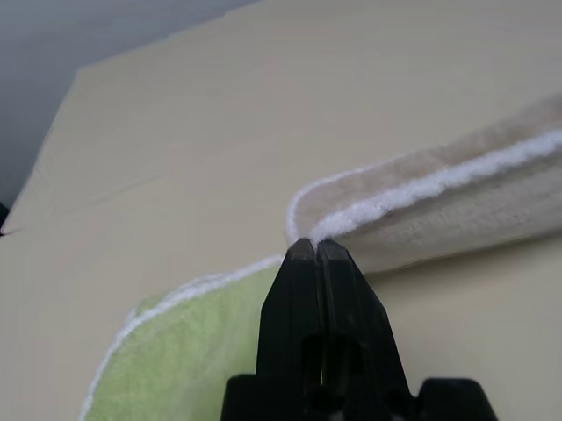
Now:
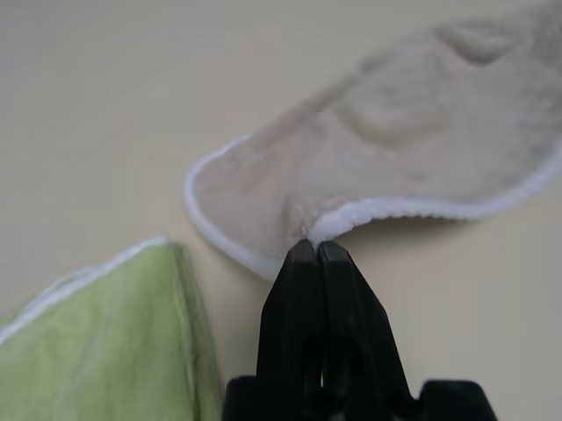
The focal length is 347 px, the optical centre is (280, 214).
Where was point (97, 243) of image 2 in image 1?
[234, 255]
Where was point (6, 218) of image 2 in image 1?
[167, 218]
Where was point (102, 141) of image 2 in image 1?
[257, 167]
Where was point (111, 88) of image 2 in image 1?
[274, 124]
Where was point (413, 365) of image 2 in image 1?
out of view
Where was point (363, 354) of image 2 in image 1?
on the gripper
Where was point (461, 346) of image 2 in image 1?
out of view
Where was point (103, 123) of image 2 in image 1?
[261, 152]
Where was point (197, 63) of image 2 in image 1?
[356, 110]
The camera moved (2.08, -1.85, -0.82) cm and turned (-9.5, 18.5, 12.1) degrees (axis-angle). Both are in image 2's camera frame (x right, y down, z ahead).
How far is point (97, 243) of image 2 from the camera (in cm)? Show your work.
Same point in image 1: (234, 255)
Lens distortion: small
With the camera's turn undone = (234, 255) rotated by (9.5, -18.5, -12.1) degrees = (117, 221)
Disparity in y = 221 − 243 = -22 px
Pixels from centre = 221 − 214 = 7 px
Depth = (focal length × move down − pixels from centre × move ahead) / disparity = (347 × (-1.85) − 7 × (-0.82)) / (-22) = (-641.95 − (-5.74)) / (-22) = -636.21 / (-22) = 28.9 cm
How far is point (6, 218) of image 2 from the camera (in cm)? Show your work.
Same point in image 1: (167, 218)
Lens distortion: small
With the camera's turn undone = (167, 218) rotated by (9.5, -18.5, -12.1) degrees = (20, 197)
Disparity in y = 197 − 218 = -21 px
Pixels from centre = 197 − 214 = -17 px
Depth = (focal length × move down − pixels from centre × move ahead) / disparity = (347 × (-1.85) − (-17) × (-0.82)) / (-21) = (-641.95 − 13.94) / (-21) = -655.89 / (-21) = 31.2 cm
